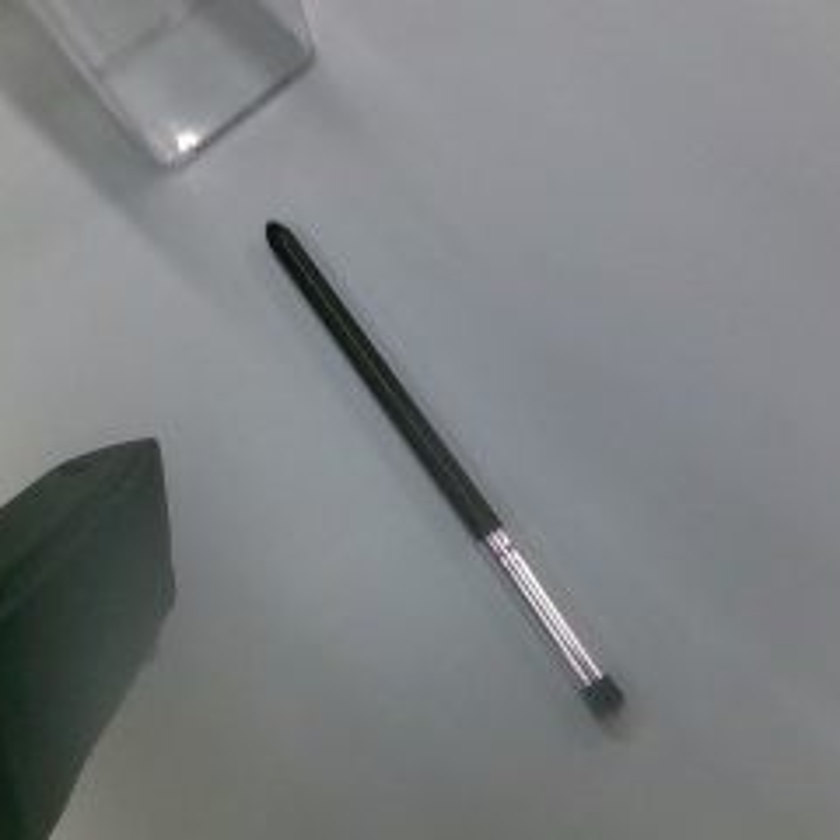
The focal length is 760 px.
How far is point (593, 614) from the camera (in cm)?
18.1
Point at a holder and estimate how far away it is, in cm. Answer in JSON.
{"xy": [180, 71], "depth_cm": 21.9}
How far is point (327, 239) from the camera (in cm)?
20.8
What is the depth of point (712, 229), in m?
0.203
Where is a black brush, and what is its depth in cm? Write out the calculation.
Position in the image: (439, 467)
Edge pixels: (272, 221), (614, 712)
Size in the image = sqrt((614 - 272)^2 + (712 - 221)^2) = 598 px
Physical size: about 15.1 cm
Depth = focal length * physical size / size in the image = 760 * 15.1 / 598 = 19.2 cm
